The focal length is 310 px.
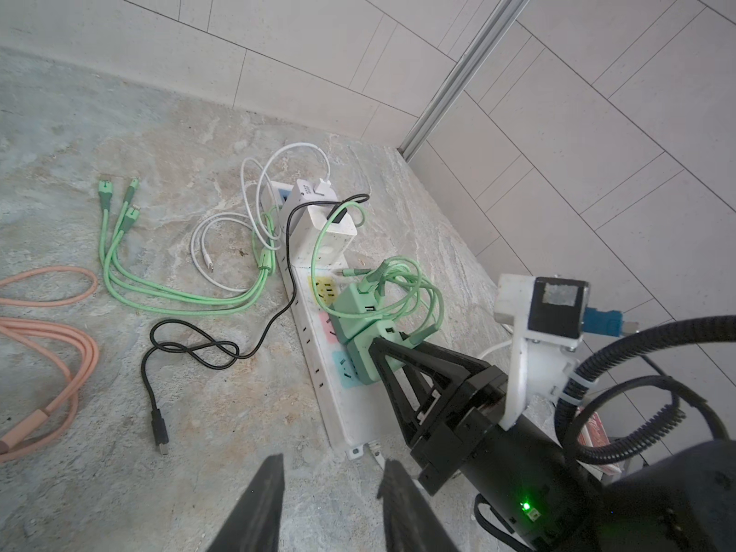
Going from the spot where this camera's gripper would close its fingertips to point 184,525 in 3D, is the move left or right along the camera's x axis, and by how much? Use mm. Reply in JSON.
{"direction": "left", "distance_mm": 107}

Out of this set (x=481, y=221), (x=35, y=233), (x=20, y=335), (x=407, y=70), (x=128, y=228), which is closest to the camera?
(x=20, y=335)

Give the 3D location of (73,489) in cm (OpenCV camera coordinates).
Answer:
(-17.6, 11.9, 15.7)

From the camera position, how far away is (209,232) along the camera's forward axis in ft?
1.06

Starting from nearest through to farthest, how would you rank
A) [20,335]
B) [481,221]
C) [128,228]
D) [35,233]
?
[20,335]
[35,233]
[128,228]
[481,221]

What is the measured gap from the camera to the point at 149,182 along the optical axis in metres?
0.31

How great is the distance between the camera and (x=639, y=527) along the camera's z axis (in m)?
0.13

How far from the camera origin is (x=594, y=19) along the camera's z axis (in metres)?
0.60

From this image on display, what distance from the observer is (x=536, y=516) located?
18.2 centimetres

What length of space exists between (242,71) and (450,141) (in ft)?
1.63

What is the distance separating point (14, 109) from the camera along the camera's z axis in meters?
0.27

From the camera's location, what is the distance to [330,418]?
269 mm

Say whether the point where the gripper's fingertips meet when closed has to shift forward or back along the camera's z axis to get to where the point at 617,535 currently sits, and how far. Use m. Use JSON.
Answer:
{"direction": "forward", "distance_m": 0.049}

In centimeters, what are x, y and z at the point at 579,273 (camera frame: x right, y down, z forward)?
(39.9, -0.2, 64.6)

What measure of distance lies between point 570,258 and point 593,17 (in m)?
0.39

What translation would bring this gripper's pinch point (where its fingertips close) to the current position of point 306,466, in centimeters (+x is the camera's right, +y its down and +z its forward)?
(-4.0, 9.3, 15.5)

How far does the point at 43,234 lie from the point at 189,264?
0.364 feet

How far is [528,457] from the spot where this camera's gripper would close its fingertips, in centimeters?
15.5

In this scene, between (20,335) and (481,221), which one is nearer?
(20,335)

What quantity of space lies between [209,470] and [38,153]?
313mm

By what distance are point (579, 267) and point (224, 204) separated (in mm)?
645

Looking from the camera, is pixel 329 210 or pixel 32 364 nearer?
pixel 32 364

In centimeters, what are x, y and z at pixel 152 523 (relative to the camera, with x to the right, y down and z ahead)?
(-13.5, 14.5, 17.0)

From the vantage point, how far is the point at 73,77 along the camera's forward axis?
1.094 feet

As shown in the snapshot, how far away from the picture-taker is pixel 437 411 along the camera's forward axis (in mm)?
208

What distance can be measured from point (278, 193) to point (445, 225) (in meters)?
0.43

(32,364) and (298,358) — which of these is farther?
(298,358)
